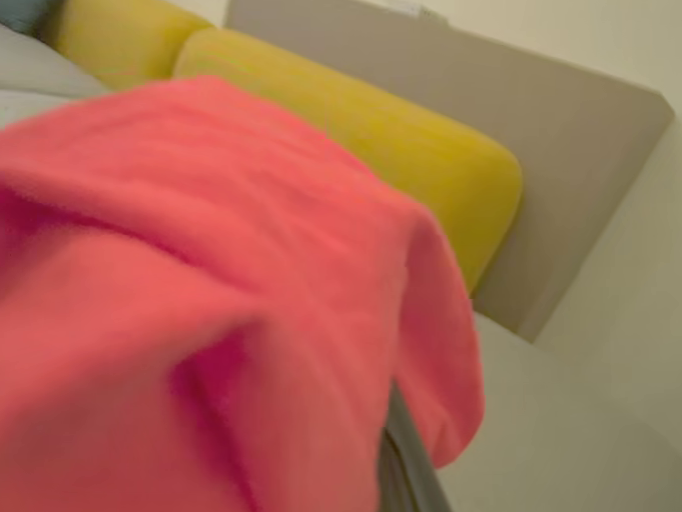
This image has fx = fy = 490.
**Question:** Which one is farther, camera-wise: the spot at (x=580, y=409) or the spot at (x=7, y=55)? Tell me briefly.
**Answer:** The spot at (x=7, y=55), it's more distant.

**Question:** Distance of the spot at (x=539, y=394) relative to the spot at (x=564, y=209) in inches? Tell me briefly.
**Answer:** It's about 21.2 inches.

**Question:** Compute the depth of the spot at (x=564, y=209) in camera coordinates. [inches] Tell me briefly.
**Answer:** Approximately 45.4 inches.

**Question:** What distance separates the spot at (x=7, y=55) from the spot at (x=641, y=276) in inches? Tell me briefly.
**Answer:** 79.5 inches

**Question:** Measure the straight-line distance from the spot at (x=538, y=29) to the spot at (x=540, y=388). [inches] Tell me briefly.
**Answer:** That's roughly 45.0 inches.

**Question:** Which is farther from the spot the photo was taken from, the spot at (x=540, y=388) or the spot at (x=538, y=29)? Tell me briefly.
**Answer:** Probably the spot at (x=538, y=29).

